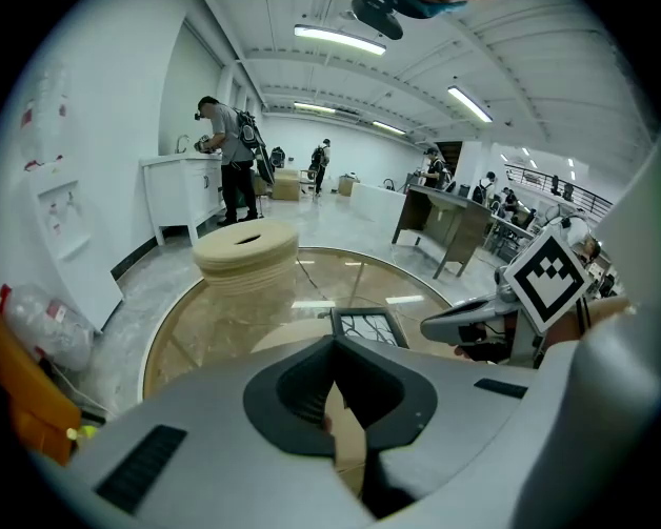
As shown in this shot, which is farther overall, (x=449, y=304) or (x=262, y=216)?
(x=262, y=216)

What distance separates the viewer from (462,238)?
3.767 ft

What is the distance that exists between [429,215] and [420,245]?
18.85 inches

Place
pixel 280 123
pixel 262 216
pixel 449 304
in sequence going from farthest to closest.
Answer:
1. pixel 280 123
2. pixel 262 216
3. pixel 449 304

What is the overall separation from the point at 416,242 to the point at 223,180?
2509 mm

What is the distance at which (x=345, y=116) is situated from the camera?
3778 mm

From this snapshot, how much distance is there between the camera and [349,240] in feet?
5.977

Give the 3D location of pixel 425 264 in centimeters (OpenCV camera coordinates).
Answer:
(105.8, 0.5, 160.5)

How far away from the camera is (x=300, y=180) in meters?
3.288

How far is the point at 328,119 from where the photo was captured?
12.894 ft

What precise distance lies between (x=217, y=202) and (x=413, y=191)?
2268mm

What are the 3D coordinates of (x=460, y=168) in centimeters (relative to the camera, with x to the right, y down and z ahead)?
(387.5, -283.5, 345.4)

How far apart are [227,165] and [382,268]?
171.5 cm

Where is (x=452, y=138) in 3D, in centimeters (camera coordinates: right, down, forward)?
(360.4, -372.5, 318.3)

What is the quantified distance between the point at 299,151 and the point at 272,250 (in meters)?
5.669

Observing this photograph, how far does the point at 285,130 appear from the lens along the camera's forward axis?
4020 millimetres

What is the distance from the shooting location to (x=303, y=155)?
455.2cm

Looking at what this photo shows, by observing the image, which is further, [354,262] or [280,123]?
[280,123]

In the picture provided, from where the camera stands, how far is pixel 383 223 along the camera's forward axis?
2.726m

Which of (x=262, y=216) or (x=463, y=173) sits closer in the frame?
(x=262, y=216)

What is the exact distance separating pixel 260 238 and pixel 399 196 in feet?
9.313

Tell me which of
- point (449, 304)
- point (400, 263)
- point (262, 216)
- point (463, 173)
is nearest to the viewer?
point (449, 304)

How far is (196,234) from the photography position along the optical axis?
3.865 feet
